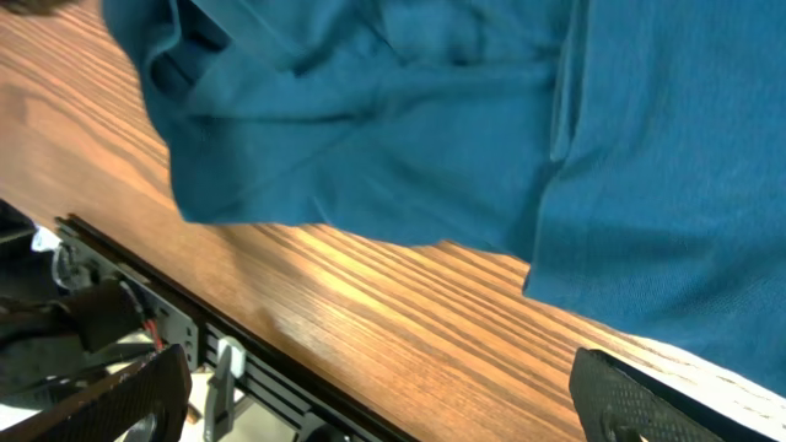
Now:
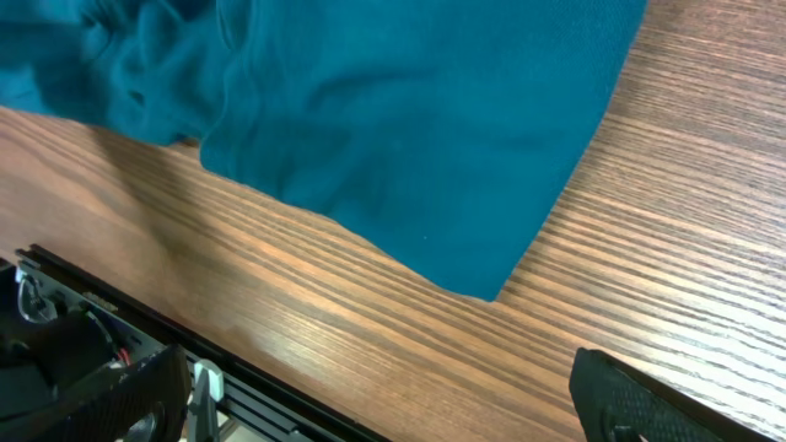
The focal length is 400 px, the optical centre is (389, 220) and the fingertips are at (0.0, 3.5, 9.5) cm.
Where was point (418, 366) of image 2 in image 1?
[437, 359]
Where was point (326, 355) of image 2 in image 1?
[347, 342]
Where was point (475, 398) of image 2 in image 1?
[489, 394]
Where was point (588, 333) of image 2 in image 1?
[605, 340]
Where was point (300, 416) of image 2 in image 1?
[317, 399]
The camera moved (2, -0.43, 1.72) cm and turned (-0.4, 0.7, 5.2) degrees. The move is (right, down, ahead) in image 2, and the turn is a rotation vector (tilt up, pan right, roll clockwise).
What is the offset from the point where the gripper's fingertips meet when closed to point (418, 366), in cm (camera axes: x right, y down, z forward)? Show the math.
In image 1: (437, 359)
Lens distortion: small
Without the rotation = (437, 359) rotated by (0.4, -0.7, -5.2) degrees = (444, 351)
Disparity in x = 444 − 418 = 26 px
Pixels from centre = 444 − 389 = 55 px
Depth = (focal length × move right − pixels from centre × move ahead) / disparity = (400 × 2 − 55 × 1.72) / 26 = (800 − 94.6) / 26 = 705.4 / 26 = 27.1 cm
Right of the camera = (x − centre x) × depth / focal length = (418 − 389) × 27.1 / 400 = 2.0 cm
Down from the camera = (y − centre y) × depth / focal length = (366 − 220) × 27.1 / 400 = 9.9 cm
From the fingertips = (right, down, depth) − fingertips = (2.0, 9.9, 27.1) − (0.0, 3.5, 9.5) = (2.0, 6.4, 17.6) cm
Between the fingers? no
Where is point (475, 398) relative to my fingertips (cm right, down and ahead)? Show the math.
In image 1: (489, 394)
Lens distortion: small
Without the rotation = (489, 394) rotated by (0.4, -0.7, -5.2) degrees = (499, 381)
Disparity in x = 499 − 475 = 24 px
Pixels from centre = 499 − 389 = 110 px
Depth = (focal length × move right − pixels from centre × move ahead) / disparity = (400 × 2 − 110 × 1.72) / 24 = (800 − 189.2) / 24 = 610.8 / 24 = 25.4 cm
Right of the camera ≈ 5.6 cm
Down from the camera ≈ 11.5 cm
From the fingertips = (right, down, depth) − fingertips = (5.6, 11.5, 25.4) − (0.0, 3.5, 9.5) = (5.6, 8.0, 15.9) cm
Between the fingers? no
